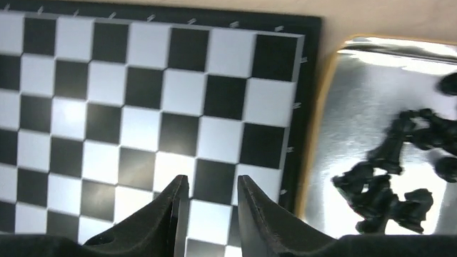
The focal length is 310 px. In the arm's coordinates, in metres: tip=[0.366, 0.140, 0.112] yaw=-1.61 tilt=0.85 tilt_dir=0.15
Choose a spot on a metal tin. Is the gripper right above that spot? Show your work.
Metal tin: at (387, 70)
Going straight down, the gripper lands at: (238, 162)
Error right in the picture ~ 0.104 m
Error up in the picture ~ 0.066 m
Picture right, in the arm's axes = (cos(yaw), sin(yaw)) = (cos(-1.61), sin(-1.61)) = (-0.039, -0.999)
Picture up, in the arm's axes = (-sin(yaw), cos(yaw)) = (0.999, -0.039)
Move = error right * picture right + error up * picture up = 0.104 * (-0.039, -0.999) + 0.066 * (0.999, -0.039) = (0.062, -0.106) m
Target = tip + move = (0.366, 0.140) + (0.062, -0.106) = (0.428, 0.034) m
Distance to move = sqrt(0.062**2 + (-0.106)**2) = 0.123 m
Lined up (within 0.02 m)? 0.123 >= 0.02, so no
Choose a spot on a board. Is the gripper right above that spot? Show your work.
Board: at (137, 95)
Going straight down, the gripper lands at: (238, 162)
Error right in the picture ~ -0.077 m
Error up in the picture ~ 0.052 m
Picture right, in the arm's axes = (cos(yaw), sin(yaw)) = (cos(-1.61), sin(-1.61)) = (-0.039, -0.999)
Picture up, in the arm's axes = (-sin(yaw), cos(yaw)) = (0.999, -0.039)
Move = error right * picture right + error up * picture up = -0.077 * (-0.039, -0.999) + 0.052 * (0.999, -0.039) = (0.055, 0.075) m
Target = tip + move = (0.366, 0.140) + (0.055, 0.075) = (0.421, 0.215) m
Distance to move = sqrt(0.055**2 + 0.075**2) = 0.093 m
Lined up (within 0.02 m)? 0.093 >= 0.02, so no
